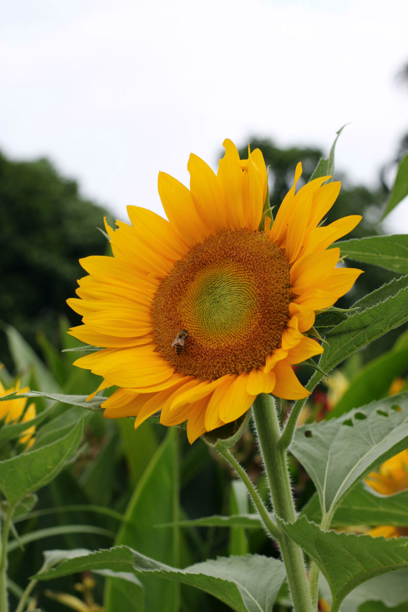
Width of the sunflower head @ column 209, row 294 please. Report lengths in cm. 17.8
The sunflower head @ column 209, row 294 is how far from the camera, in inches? 16.4
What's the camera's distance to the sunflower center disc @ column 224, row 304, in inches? 15.9
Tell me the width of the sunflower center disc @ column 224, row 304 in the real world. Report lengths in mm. 89
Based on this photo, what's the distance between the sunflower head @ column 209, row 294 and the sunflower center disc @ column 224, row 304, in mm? 15
